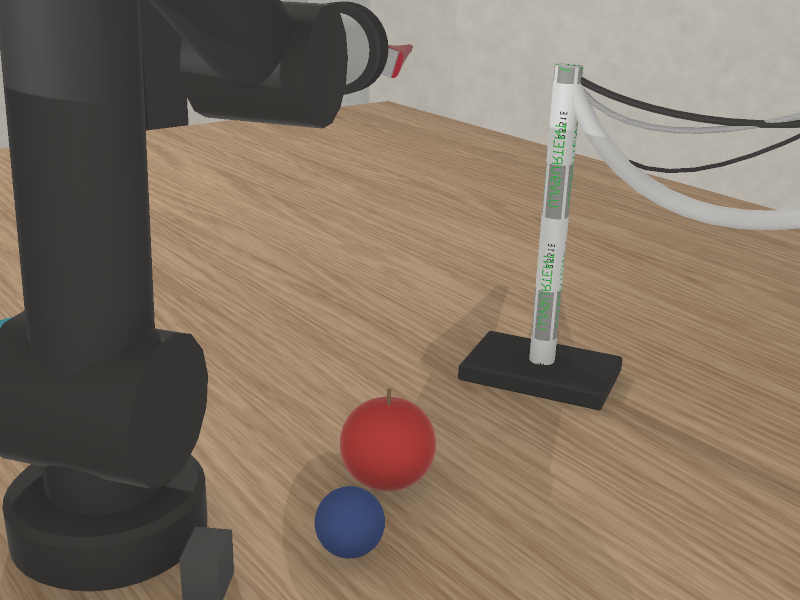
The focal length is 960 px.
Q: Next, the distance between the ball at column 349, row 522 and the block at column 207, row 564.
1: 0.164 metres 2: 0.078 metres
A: 2: 0.078 metres
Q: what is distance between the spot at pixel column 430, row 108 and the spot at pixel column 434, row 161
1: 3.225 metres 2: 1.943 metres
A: 2: 1.943 metres
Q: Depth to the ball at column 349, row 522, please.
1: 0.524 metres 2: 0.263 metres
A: 1: 0.524 metres
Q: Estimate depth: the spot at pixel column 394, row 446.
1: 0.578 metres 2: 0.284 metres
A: 1: 0.578 metres
